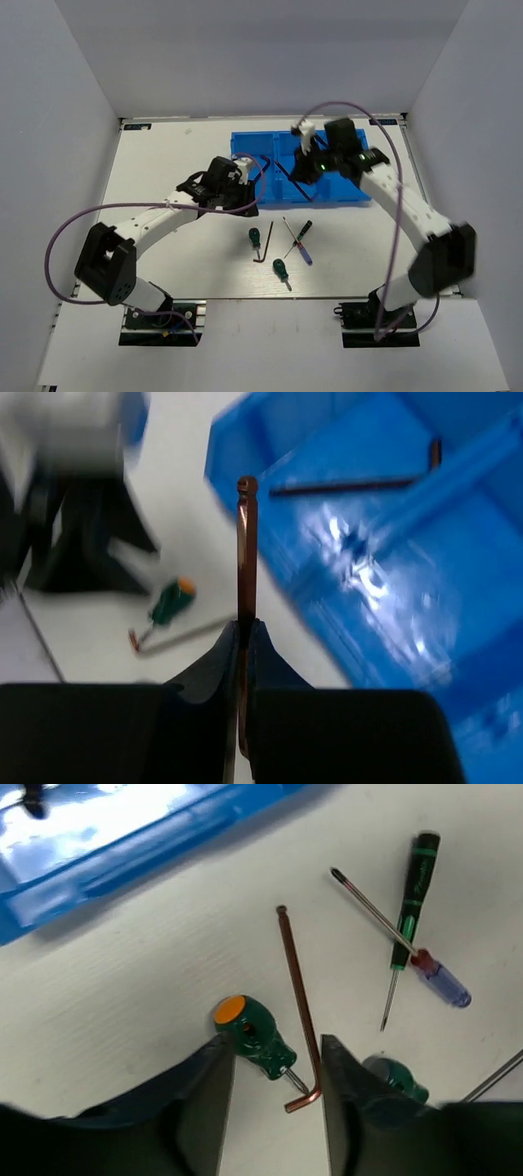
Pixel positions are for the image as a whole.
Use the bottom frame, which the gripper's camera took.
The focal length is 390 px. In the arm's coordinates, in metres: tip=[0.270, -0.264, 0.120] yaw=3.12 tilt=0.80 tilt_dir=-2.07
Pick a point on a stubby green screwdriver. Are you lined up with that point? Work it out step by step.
Stubby green screwdriver: at (253, 1039)
Going straight down, the gripper lands at: (210, 995)
Offset right in the picture ≈ 0.020 m
Offset up in the picture ≈ -0.025 m
Picture right, in the arm's axes = (cos(yaw), sin(yaw)) = (cos(3.12), sin(3.12)) = (-1.000, 0.022)
Picture up, in the arm's axes = (-sin(yaw), cos(yaw)) = (-0.022, -1.000)
Move = offset right · picture right + offset up · picture up = 0.020 · (-1.000, 0.022) + (-0.025) · (-0.022, -1.000) = (-0.019, 0.025) m
New position = tip + move = (0.270, -0.264) + (-0.019, 0.025) = (0.251, -0.239) m
Distance to move = √((-0.019)² + 0.025²) = 0.031 m
Lined up (within 0.02 m)? 0.031 ≥ 0.02, so no
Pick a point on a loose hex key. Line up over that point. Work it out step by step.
Loose hex key: at (299, 1005)
Going straight down, the gripper lands at: (210, 995)
Offset right in the picture ≈ 0.062 m
Offset up in the picture ≈ -0.012 m
Picture right, in the arm's axes = (cos(yaw), sin(yaw)) = (cos(3.12), sin(3.12)) = (-1.000, 0.022)
Picture up, in the arm's axes = (-sin(yaw), cos(yaw)) = (-0.022, -1.000)
Move = offset right · picture right + offset up · picture up = 0.062 · (-1.000, 0.022) + (-0.012) · (-0.022, -1.000) = (-0.062, 0.013) m
New position = tip + move = (0.270, -0.264) + (-0.062, 0.013) = (0.208, -0.251) m
Distance to move = √((-0.062)² + 0.013²) = 0.063 m
Lined up to begin with (within 0.02 m)? 0.063 ≥ 0.02, so no
